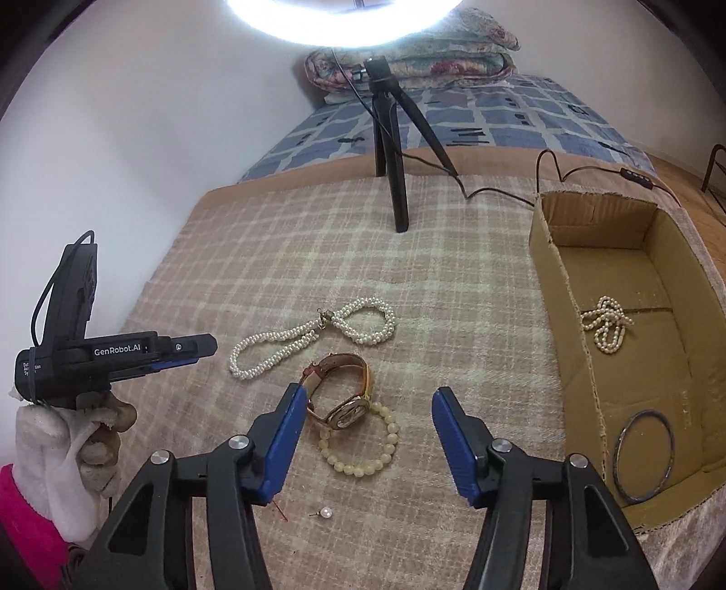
Straight-line distance, the spot at (249, 246) to the cardboard box located at (566, 317): 15 inches.
The watch located at (344, 390) and the spot at (572, 264) are 9 inches apart.
The distance from the camera to the spot at (558, 492) is 2 inches.
The depth of the watch located at (344, 390) is 8 inches.
